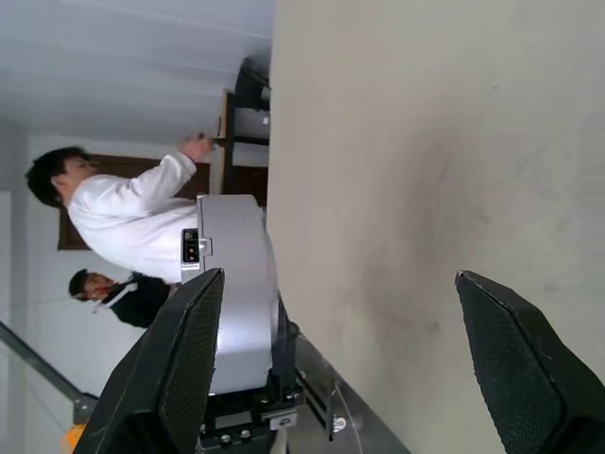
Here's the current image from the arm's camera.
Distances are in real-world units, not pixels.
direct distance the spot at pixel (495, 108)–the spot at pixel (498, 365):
13.8 cm
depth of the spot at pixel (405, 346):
24.5 cm
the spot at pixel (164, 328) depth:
7.4 cm
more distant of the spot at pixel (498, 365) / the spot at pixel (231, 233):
the spot at pixel (231, 233)
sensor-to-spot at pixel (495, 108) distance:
17.7 cm
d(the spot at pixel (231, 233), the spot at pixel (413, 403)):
17.1 cm
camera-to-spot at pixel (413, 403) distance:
23.4 cm
